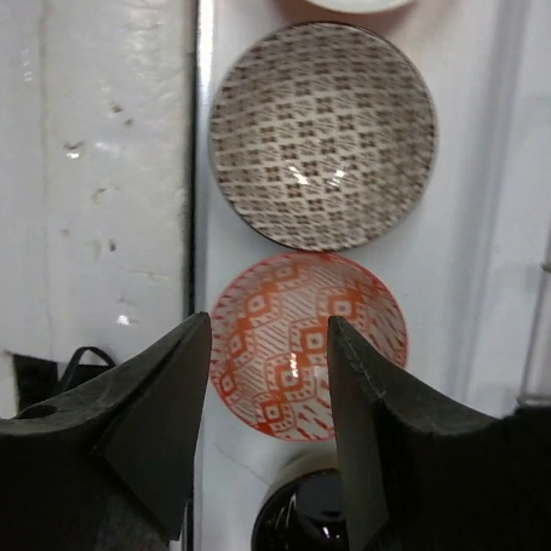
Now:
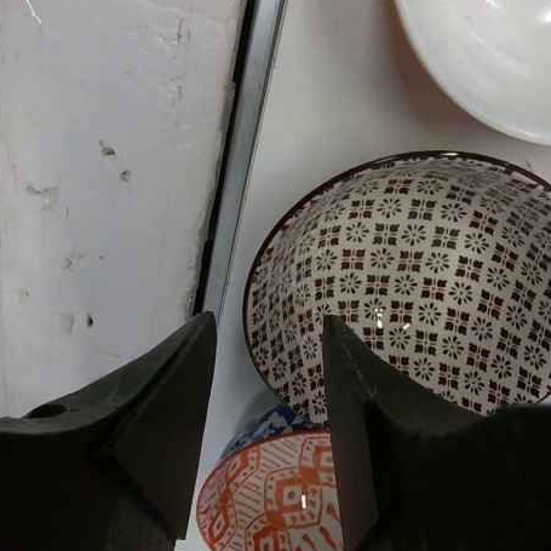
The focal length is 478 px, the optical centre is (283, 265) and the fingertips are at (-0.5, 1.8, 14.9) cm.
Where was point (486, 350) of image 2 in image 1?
[373, 171]
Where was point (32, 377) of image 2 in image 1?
[71, 306]
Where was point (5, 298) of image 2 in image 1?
[50, 238]
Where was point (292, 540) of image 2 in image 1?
[294, 409]
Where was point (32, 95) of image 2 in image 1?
[66, 80]
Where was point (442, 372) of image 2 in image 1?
[347, 198]
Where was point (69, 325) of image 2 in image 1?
[97, 252]
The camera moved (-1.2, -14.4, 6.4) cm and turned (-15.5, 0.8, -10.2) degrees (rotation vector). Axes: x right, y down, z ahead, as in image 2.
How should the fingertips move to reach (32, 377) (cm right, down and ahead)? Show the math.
In image 1: (71, 306)
Lens distortion: small
Corrected for the turn = (71, 306) rotated by (15.5, -0.8, 10.2) degrees = (65, 136)
Parallax in y = 136 - 377 = -241 px
Pixels from centre = 136 - 265 = -129 px
Depth = (focal length · move down - pixels from centre · move ahead) / parallax = (478 · (-14.4) - (-129) · 6.4) / (-241) = (-6883.2 - (-825.6)) / (-241) = -6057.6 / (-241) = 25.1 cm
Right of the camera ≈ -13.3 cm
Down from the camera ≈ 6.0 cm
Offset = (right, down, depth) - fingertips = (-13.3, 6.0, 25.1) - (-0.5, 1.8, 14.9) = (-12.8, 4.2, 10.2) cm
Between the fingers? no
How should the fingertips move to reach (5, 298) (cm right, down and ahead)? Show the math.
In image 1: (50, 238)
Lens distortion: small
Corrected for the turn = (50, 238) rotated by (15.5, -0.8, 10.2) degrees = (47, 57)
Parallax in y = 57 - 298 = -241 px
Pixels from centre = 57 - 265 = -208 px
Depth = (focal length · move down - pixels from centre · move ahead) / parallax = (478 · (-14.4) - (-208) · 6.4) / (-241) = (-6883.2 - (-1331.2)) / (-241) = -5552 / (-241) = 23.0 cm
Right of the camera = (x - centre x) · depth / focal length = (5 - 283) · 23.0 / 478 = -13.4 cm
Down from the camera = (y - centre y) · depth / focal length = (298 - 265) · 23.0 / 478 = 1.6 cm
Offset = (right, down, depth) - fingertips = (-13.4, 1.6, 23.0) - (-0.5, 1.8, 14.9) = (-12.9, -0.2, 8.1) cm
Between the fingers? no
